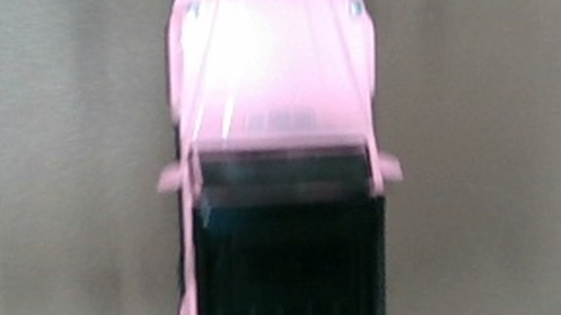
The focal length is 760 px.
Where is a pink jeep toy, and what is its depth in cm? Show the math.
Position in the image: (278, 175)
Opposite edges: (182, 240), (382, 218)
Size in the image = √((382 - 182)² + (240 - 218)²) = 201 px
Real size ≈ 3.9 cm
Distance from the camera = focal length · real size / size in the image = 760 · 3.9 / 201 = 14.7 cm
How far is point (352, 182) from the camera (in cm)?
14.6
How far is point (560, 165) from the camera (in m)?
0.217
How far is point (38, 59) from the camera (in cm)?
19.6
